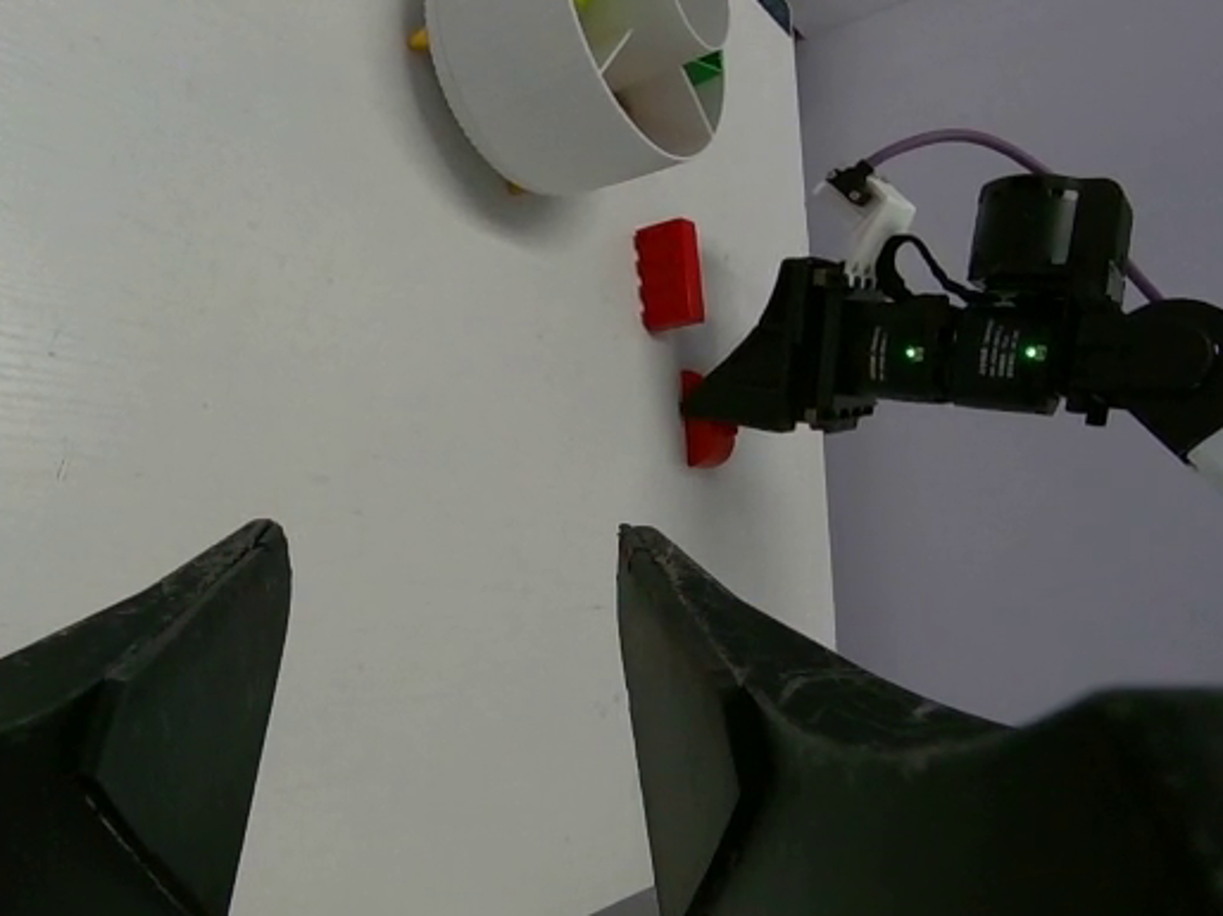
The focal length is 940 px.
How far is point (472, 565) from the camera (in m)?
0.43
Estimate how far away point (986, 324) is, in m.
0.46
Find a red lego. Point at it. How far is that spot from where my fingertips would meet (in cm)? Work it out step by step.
Where the fingertips would meet: pixel (450, 545), depth ≈ 14.9 cm
Red lego: pixel (669, 265), depth ≈ 57.0 cm
Ahead = object depth − fingertip depth = 57.0 − 14.9 = 42.1 cm
Right of the fingertips ≈ 11.9 cm
Down from the fingertips ≈ -12.3 cm
Straight-line distance = √(ahead² + right² + down²) = √(42.1² + 11.9² + (-12.3)²) = 45.4 cm
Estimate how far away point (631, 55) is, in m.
0.42
